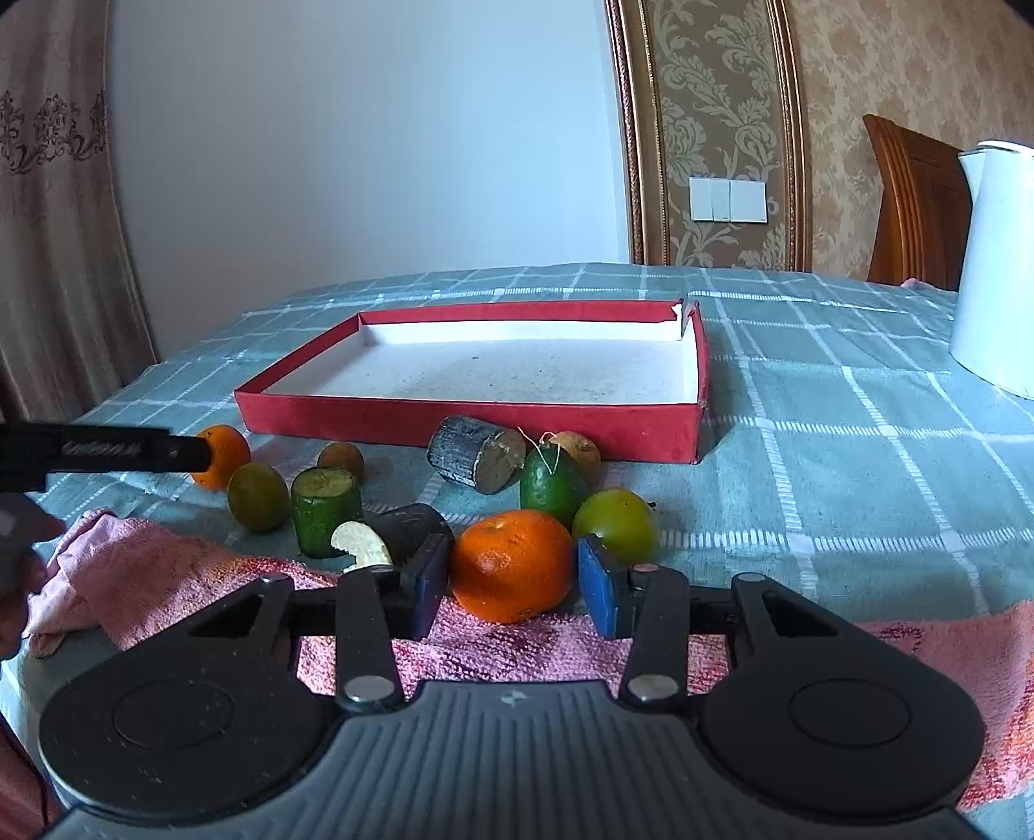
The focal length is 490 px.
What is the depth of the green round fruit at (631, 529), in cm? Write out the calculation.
Real span ≈ 3.3 cm
Edges: (582, 504), (659, 544)
Apparent span = sqrt((659 - 582)^2 + (544 - 504)^2) = 87 px
Distance from the camera = focal length * real span / apparent span = 490 * 3.3 / 87 = 18.6 cm
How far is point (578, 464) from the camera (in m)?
0.22
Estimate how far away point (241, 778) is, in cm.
3.6
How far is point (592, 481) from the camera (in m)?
0.22
